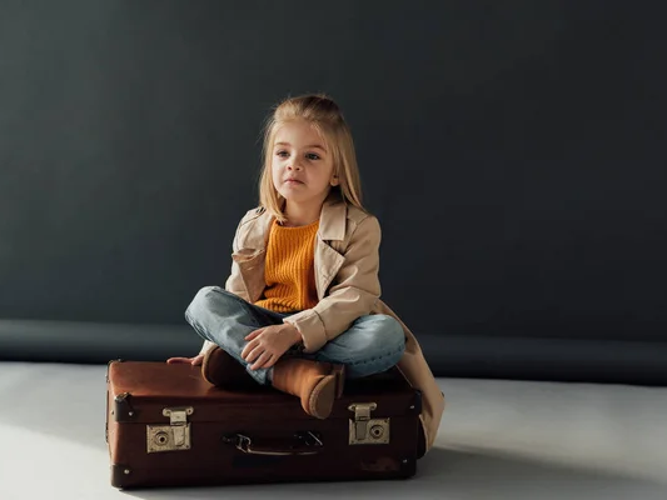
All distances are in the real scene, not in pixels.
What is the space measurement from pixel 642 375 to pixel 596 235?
53cm

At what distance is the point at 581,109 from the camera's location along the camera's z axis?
3.82 meters

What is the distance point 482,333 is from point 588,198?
63cm

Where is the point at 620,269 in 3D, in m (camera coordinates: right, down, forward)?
(1.05, 0.07, 3.87)

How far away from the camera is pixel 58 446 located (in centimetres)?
279

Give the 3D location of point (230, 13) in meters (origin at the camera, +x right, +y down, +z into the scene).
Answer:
(-0.37, -0.86, 3.84)

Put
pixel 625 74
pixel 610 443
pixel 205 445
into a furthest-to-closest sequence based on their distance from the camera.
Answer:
pixel 625 74
pixel 610 443
pixel 205 445

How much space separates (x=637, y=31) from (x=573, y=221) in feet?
2.34

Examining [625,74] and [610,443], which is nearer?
[610,443]

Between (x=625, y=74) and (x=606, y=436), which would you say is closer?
(x=606, y=436)

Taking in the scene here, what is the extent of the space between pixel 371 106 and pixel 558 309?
1.02 meters

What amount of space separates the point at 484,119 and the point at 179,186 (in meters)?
1.15

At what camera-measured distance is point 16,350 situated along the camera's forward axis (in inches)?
150

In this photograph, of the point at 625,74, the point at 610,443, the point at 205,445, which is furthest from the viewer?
the point at 625,74

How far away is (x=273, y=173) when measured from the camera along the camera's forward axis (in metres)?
2.76

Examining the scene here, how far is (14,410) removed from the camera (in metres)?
3.14

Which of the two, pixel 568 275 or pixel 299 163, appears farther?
pixel 568 275

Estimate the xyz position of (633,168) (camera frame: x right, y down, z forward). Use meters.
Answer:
(1.09, -0.30, 3.82)

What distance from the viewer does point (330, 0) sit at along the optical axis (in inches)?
150

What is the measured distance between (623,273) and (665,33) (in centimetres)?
87

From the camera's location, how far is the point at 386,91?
3849mm

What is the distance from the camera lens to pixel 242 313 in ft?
8.61

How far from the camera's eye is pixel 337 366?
2.49m
